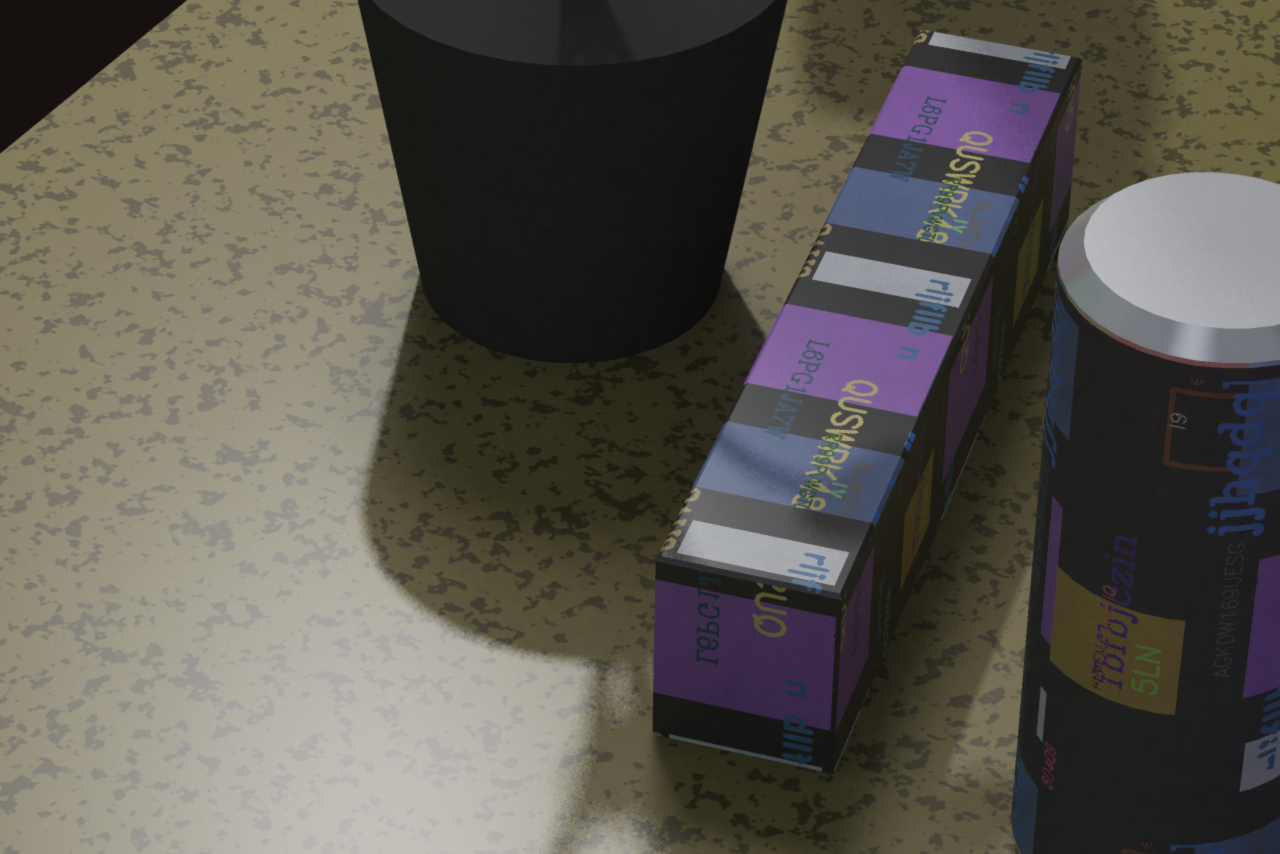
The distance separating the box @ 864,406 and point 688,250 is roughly 85 mm.
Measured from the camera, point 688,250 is 944 mm away.
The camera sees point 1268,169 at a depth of 1015 mm.
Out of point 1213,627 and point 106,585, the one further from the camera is point 106,585.
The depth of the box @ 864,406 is 872 mm.
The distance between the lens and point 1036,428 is 939 mm.
